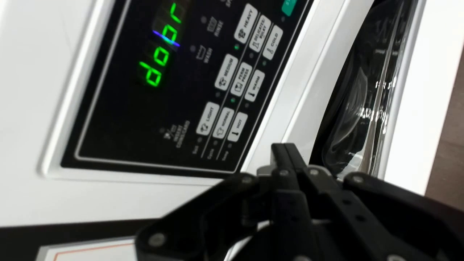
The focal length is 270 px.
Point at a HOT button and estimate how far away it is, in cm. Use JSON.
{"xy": [237, 127], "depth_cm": 20.9}
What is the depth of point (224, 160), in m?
0.214
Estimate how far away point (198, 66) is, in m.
0.167
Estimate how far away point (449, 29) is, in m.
0.256
